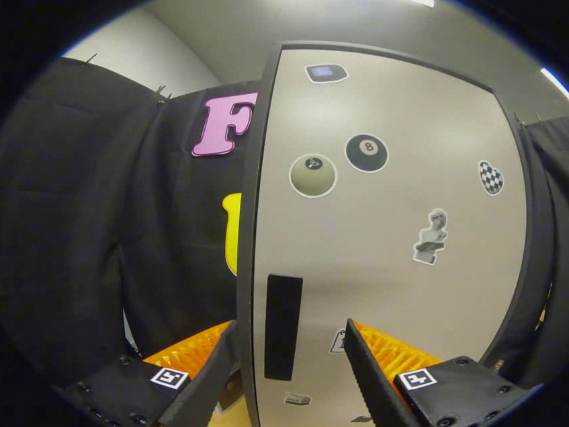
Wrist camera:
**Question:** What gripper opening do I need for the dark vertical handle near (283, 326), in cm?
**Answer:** 3.4

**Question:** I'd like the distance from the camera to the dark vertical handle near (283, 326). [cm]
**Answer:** 21.0

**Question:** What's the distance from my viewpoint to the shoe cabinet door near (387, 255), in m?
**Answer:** 0.199

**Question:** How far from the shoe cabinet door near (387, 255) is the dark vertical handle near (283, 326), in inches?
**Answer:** 5.2

